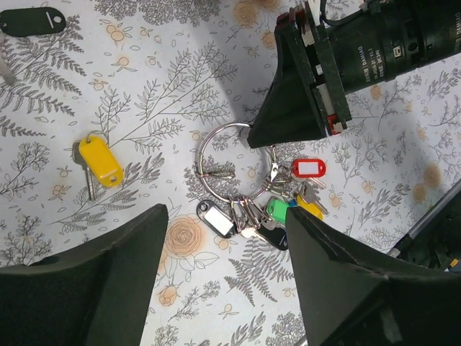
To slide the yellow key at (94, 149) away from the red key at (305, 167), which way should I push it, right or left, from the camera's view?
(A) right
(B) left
(B)
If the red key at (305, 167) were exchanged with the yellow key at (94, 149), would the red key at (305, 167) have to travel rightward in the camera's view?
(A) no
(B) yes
(A)
